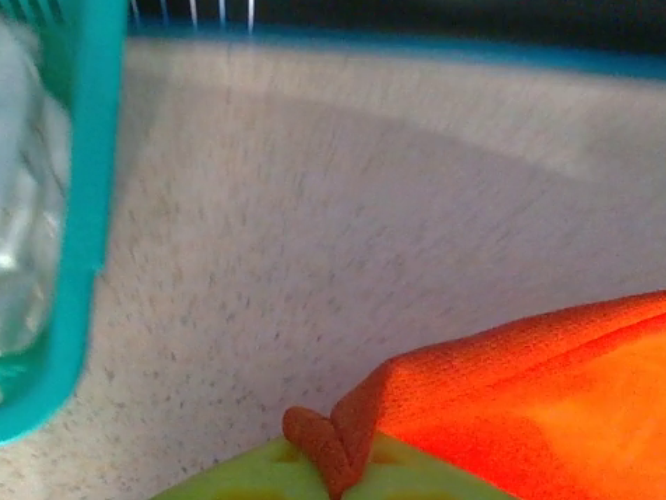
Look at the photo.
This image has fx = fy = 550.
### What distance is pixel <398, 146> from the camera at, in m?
0.350 m

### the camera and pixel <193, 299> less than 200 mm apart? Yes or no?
No

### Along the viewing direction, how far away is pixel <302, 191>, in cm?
33.3 cm

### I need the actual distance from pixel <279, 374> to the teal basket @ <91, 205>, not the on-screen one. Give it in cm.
14.3 cm

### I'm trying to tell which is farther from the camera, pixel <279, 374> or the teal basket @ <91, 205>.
Pixel <279, 374>

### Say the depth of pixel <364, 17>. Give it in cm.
36.2 cm

